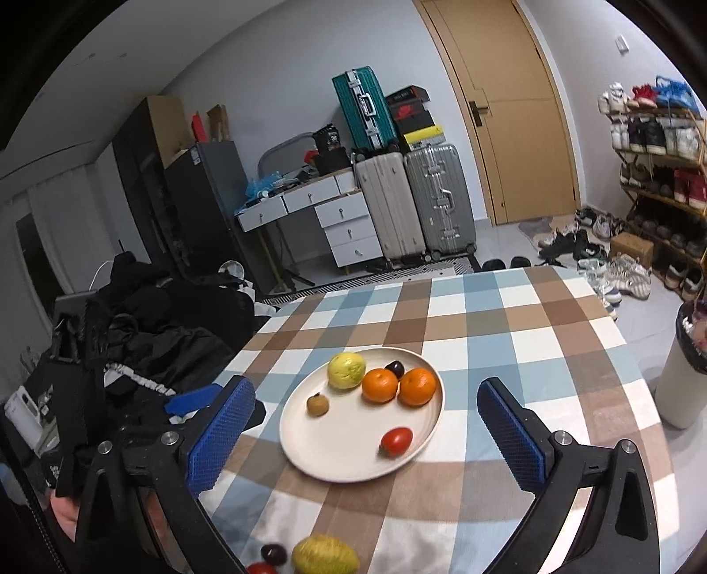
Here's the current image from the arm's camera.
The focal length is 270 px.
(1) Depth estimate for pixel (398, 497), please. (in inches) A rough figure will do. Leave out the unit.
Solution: 8
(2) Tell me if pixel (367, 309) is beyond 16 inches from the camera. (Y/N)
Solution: Y
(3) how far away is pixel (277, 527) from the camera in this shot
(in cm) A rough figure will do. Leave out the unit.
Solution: 20
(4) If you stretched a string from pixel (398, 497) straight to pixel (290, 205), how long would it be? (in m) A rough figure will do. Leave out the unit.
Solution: 2.13
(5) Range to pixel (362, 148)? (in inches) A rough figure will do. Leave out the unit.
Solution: 68
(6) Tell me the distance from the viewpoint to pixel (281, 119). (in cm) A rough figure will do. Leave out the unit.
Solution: 205
